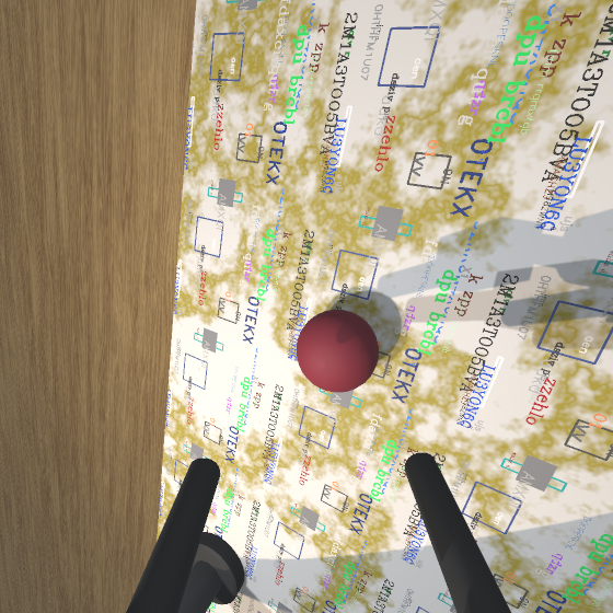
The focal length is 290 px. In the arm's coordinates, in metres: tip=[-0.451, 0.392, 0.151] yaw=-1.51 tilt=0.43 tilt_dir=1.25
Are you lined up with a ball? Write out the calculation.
Ball: pixel (337, 350)
Going straight down, the gripper lands at: (359, 381)
Error right in the image ≈ -0.012 m
Error up in the image ≈ 0.027 m
Image right, in the arm's axes = (cos(yaw), sin(yaw)) = (cos(-1.51), sin(-1.51)) = (0.061, -0.998)
Image up, in the arm's axes = (-sin(yaw), cos(yaw)) = (0.998, 0.061)
Move = error right × image right + error up × image up = -0.012 × (0.061, -0.998) + 0.027 × (0.998, 0.061) = (0.026, 0.014) m
New position = tip + move = (-0.451, 0.392) + (0.026, 0.014) = (-0.425, 0.406) m
Distance to move = √(0.026² + 0.014²) = 0.030 m
Lined up (within 0.02 m)? 0.030 ≥ 0.02, so no
